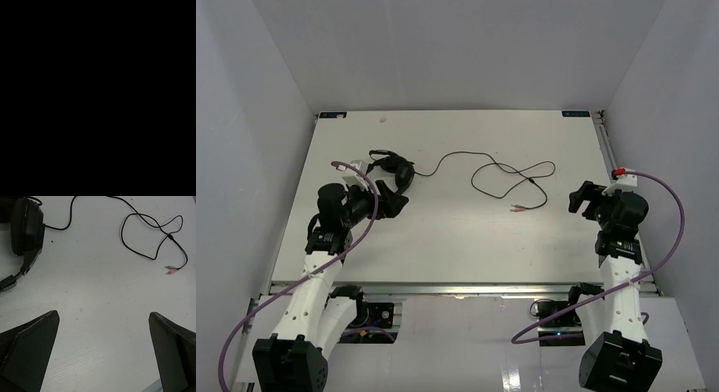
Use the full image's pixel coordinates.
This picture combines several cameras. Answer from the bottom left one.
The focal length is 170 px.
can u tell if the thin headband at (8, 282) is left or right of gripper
Left
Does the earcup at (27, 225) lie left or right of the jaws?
Left
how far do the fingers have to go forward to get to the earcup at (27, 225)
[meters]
0.150 m
